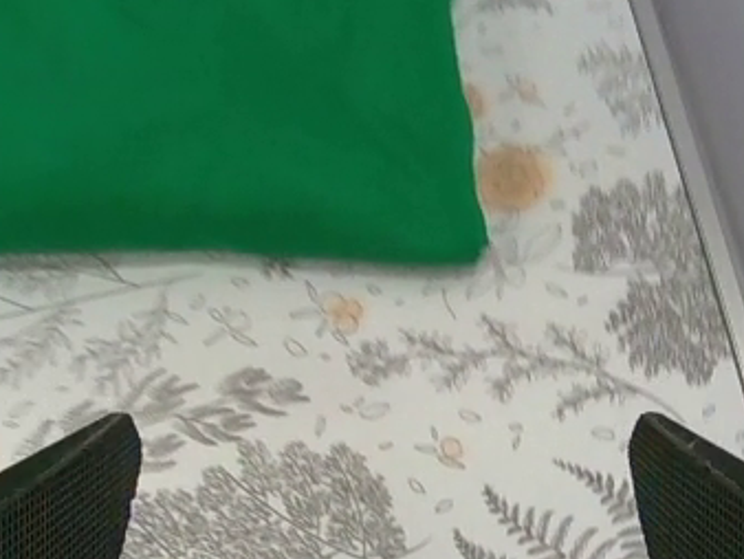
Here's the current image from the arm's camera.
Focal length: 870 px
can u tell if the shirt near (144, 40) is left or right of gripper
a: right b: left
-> b: left
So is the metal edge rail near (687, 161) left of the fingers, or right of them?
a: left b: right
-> b: right
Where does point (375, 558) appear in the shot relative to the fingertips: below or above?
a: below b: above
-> a: below
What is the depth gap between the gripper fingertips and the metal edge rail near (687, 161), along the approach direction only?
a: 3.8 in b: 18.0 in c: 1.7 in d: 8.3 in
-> d: 8.3 in
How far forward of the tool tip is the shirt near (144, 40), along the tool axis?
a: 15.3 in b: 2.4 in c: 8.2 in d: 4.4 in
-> c: 8.2 in
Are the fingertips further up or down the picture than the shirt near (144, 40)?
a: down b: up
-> a: down
